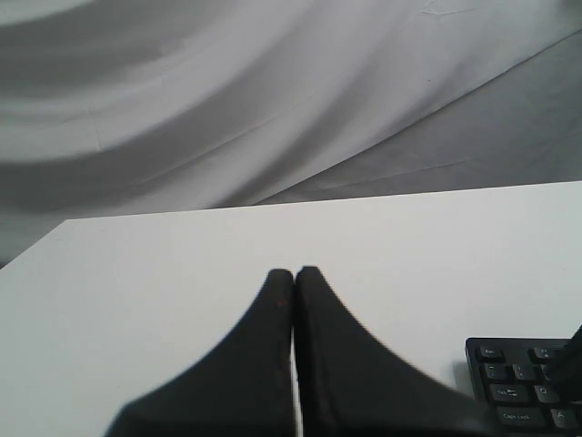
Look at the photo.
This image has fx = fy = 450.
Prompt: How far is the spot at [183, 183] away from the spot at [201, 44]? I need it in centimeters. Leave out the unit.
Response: 36.0

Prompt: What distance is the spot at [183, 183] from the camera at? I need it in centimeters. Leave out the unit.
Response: 119.5

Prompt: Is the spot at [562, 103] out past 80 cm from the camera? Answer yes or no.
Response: Yes.

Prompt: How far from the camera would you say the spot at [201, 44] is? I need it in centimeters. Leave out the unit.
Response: 104.5

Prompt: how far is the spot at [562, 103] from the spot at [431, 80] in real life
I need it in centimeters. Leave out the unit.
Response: 30.8

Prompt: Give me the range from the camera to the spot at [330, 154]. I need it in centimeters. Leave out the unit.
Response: 116.1

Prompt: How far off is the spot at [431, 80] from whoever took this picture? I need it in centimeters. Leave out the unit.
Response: 105.9

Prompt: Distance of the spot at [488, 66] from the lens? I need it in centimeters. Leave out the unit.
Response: 103.5

